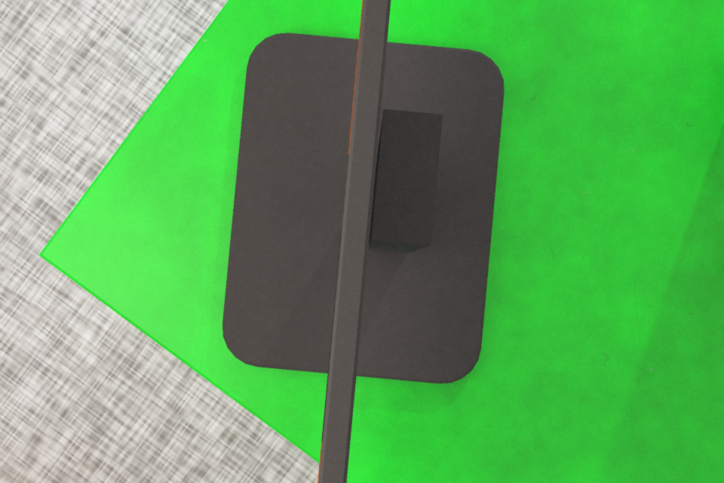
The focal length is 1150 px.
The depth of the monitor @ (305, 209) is 74.9 cm.
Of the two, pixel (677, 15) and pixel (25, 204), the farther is pixel (25, 204).
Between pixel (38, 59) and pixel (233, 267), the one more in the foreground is pixel (233, 267).
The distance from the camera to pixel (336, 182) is 75.0 cm.
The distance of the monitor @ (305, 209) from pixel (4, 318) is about 75.0 cm.
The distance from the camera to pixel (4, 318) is 137.8 cm.
